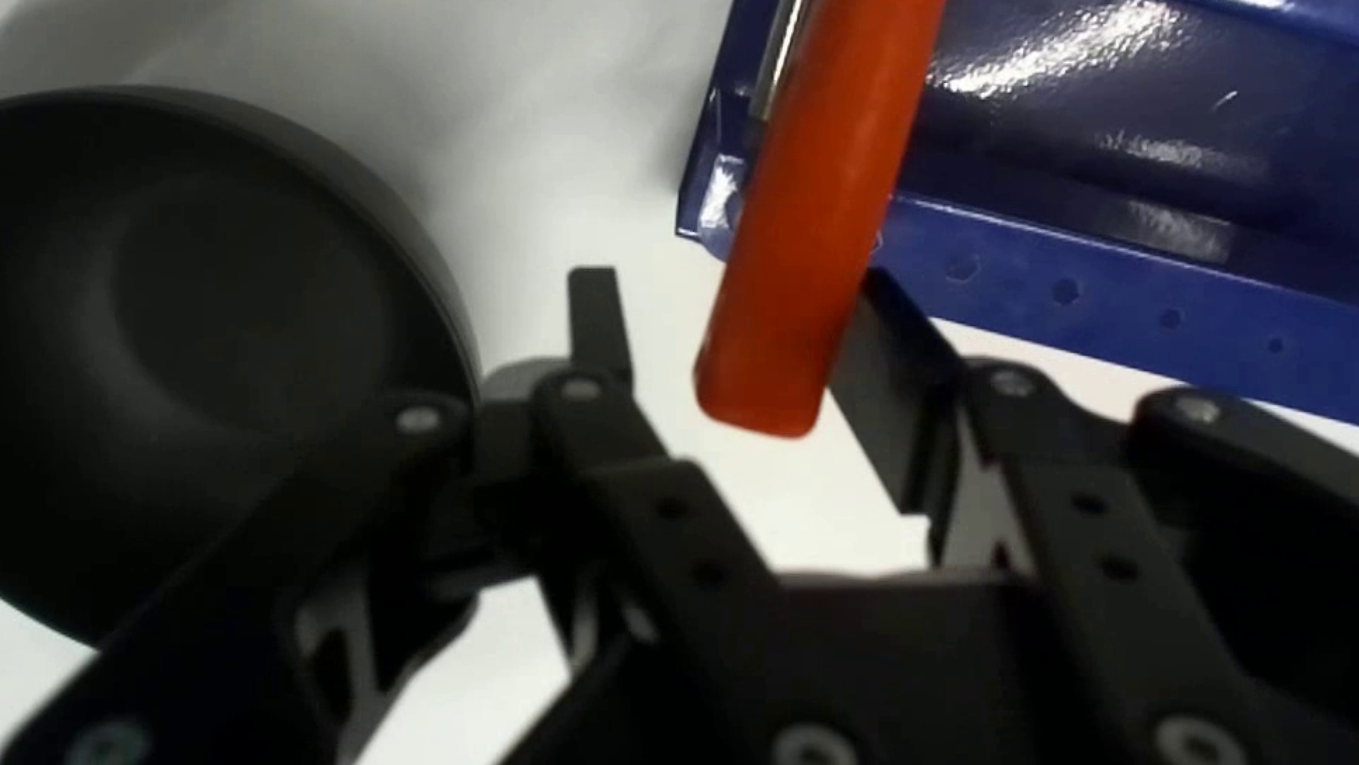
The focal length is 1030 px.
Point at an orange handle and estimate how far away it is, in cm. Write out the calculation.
Pixel: (829, 166)
Edges: (762, 141), (895, 182)
Size in pixels = √((895 − 762)² + (182 − 141)²) = 139 px
Real size ≈ 2.1 cm
Distance = focal length × real size / size in pixels = 1030 × 2.1 / 139 = 15.6 cm
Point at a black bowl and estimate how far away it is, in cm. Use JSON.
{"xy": [0, 265], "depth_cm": 33.1}
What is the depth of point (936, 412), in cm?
13.2
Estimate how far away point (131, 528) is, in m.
0.354
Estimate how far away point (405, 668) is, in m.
0.115
